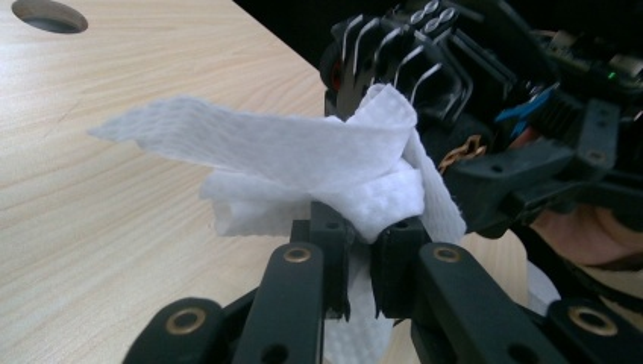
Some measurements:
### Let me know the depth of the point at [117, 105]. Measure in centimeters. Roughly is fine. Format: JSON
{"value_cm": 25}

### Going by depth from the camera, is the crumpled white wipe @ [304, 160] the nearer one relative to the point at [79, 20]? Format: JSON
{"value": true}

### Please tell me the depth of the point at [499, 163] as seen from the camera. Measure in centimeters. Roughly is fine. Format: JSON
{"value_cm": 9}

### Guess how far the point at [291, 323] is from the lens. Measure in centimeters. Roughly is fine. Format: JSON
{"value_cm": 5}

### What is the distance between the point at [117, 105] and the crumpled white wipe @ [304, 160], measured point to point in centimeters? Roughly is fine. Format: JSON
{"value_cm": 23}

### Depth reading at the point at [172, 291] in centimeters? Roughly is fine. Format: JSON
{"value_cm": 19}

